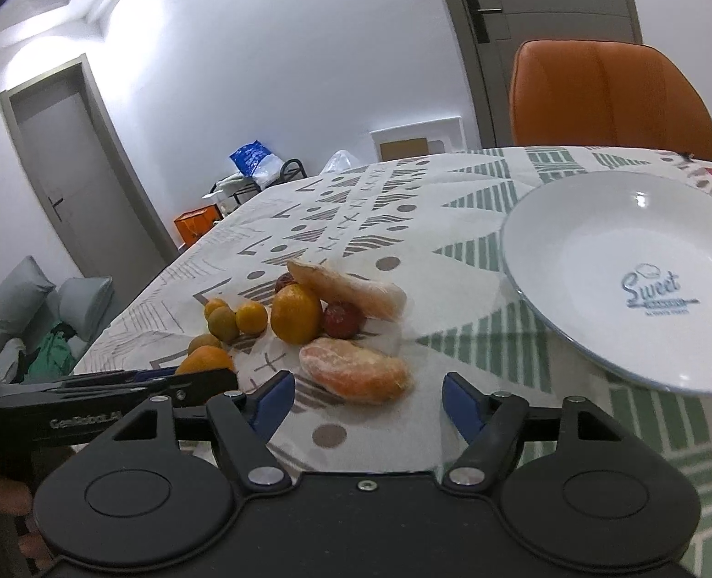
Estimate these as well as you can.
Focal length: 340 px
Between point (129,458) and the peeled citrus segment at (356,369), what's the distance in mm?
=> 125
Does point (529,123) appear closer to the camera than the peeled citrus segment at (356,369) in this picture? Write 1 for yes and 0 for no.
=> 0
Which is closer to the camera if you compare point (536,280) and point (163,160)?
=> point (536,280)
Who's closer to the camera, point (134,357) or point (636,191)?
=> point (636,191)
